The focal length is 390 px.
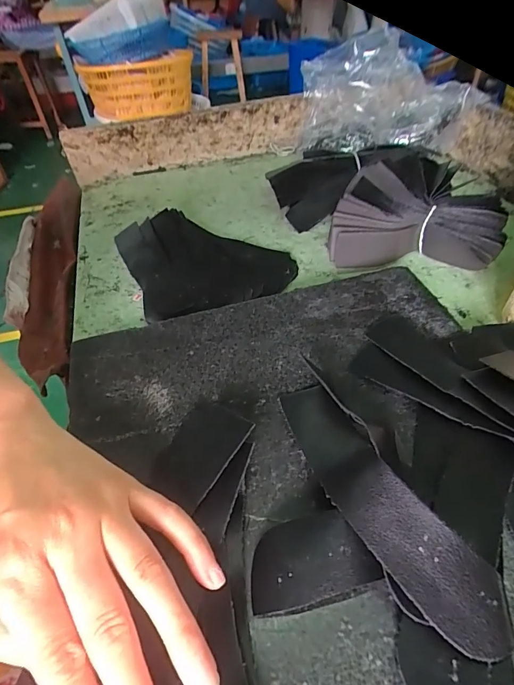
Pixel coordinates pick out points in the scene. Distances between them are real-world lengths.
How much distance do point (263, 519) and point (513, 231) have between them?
41.9cm

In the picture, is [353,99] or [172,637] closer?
[172,637]

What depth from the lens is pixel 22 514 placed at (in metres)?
0.176

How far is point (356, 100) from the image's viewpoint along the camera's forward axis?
0.570m

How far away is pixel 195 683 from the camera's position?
16.2cm

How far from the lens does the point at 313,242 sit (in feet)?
1.447

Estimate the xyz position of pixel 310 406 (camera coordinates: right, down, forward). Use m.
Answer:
(0.035, 0.042, 0.257)

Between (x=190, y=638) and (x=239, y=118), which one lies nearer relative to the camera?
(x=190, y=638)

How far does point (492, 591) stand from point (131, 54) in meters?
2.522

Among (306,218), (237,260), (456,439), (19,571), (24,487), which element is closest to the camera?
(19,571)

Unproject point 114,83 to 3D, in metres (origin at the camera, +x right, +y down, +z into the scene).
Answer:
(-0.730, -1.331, 2.018)

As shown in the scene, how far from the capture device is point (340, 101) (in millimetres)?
588

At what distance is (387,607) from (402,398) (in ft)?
0.399

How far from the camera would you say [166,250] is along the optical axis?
16.44 inches

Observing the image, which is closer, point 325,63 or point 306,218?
point 306,218

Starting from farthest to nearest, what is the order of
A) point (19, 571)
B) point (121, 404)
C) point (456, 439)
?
point (121, 404)
point (456, 439)
point (19, 571)

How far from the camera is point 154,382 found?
0.285 meters

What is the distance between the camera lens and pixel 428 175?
44.4cm

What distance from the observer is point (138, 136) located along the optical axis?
1.817 ft

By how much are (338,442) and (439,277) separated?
0.243 m

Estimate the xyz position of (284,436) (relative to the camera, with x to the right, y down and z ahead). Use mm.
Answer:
(17, 60, 249)

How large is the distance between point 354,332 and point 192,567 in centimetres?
19.8

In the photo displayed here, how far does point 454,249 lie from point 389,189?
9.6 centimetres
